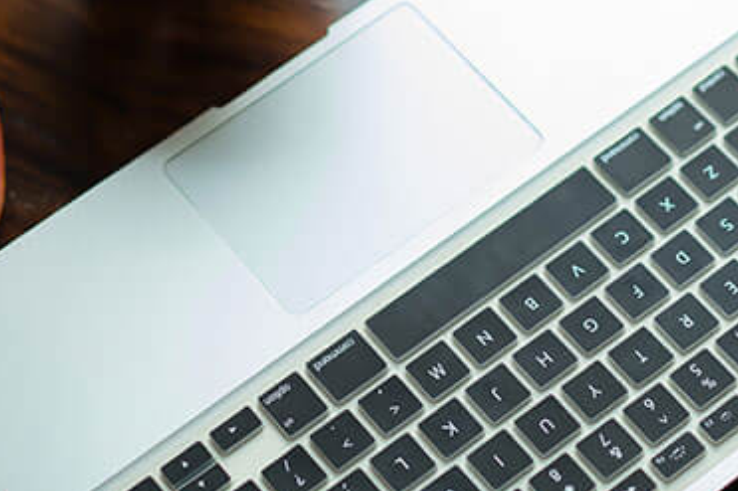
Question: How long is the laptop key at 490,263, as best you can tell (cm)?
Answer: 8.6 centimeters

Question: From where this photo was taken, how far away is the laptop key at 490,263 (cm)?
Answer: 82.3 centimeters

